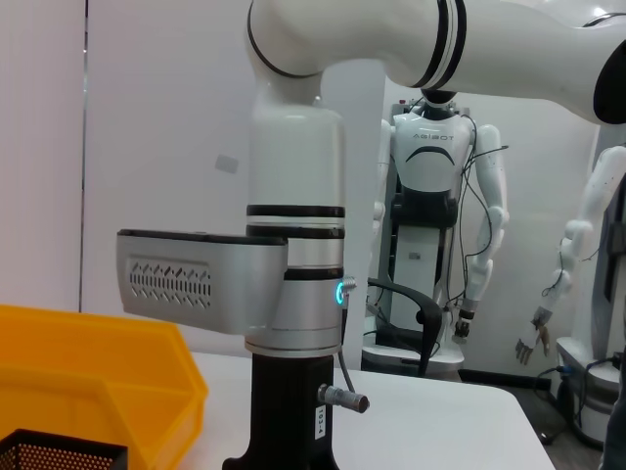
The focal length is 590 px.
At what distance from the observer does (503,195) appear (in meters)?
2.256

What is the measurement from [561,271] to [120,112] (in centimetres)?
197.5

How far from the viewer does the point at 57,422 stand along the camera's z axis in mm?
427

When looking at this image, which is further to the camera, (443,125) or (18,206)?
(443,125)

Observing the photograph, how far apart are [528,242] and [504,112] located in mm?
611

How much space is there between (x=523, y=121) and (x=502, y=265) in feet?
2.186

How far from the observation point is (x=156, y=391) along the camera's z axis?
0.547 meters

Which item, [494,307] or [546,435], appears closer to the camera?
[546,435]

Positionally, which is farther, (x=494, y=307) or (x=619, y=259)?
(x=494, y=307)

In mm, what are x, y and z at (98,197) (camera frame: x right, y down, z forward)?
(-285, -55, 822)

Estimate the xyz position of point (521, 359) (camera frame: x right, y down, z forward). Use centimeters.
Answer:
(87.0, 49.5, 242.7)

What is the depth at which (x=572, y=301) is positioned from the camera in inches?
109.04

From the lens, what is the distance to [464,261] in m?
2.558

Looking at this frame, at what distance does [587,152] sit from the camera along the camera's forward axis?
2703mm

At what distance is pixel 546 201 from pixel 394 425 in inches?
92.86

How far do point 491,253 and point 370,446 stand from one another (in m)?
1.755

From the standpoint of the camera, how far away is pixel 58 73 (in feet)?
2.449

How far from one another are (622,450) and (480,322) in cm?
149.9

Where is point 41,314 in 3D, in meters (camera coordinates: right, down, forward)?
(-0.245, 0.072, 0.557)

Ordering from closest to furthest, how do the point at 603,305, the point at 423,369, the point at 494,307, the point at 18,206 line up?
1. the point at 18,206
2. the point at 423,369
3. the point at 603,305
4. the point at 494,307

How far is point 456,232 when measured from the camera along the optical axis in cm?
267.3

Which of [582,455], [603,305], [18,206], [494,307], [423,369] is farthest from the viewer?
[494,307]

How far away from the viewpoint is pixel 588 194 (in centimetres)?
229.4
